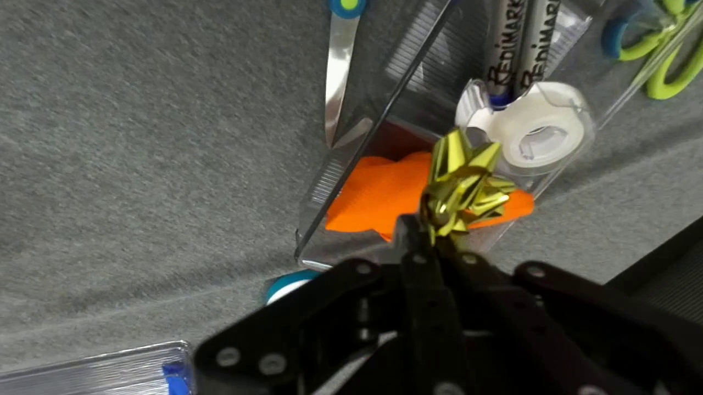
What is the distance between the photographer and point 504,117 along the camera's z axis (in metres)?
0.240

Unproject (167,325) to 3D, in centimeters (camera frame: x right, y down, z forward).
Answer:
(-16.5, 11.3, 36.2)

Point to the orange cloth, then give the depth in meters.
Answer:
(375, 198), 0.229 meters

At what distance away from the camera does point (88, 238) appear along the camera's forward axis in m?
0.290

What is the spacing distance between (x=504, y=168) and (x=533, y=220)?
14.2cm

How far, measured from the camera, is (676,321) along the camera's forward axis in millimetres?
99

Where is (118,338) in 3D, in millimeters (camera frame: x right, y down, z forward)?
(-207, 124, 358)

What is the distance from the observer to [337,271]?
11.7cm

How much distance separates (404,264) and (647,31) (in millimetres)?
258

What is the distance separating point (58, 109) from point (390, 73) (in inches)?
7.85

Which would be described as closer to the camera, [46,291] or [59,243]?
[59,243]

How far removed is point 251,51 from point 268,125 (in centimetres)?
4.9

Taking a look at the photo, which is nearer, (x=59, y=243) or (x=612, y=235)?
(x=59, y=243)

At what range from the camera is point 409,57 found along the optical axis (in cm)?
25.9

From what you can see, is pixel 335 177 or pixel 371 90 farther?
pixel 335 177

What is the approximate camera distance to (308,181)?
301mm

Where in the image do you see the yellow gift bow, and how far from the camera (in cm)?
(462, 189), 15.0 cm

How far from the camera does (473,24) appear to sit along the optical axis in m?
0.252

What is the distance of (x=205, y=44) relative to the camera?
230 millimetres

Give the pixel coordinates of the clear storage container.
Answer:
(379, 123)
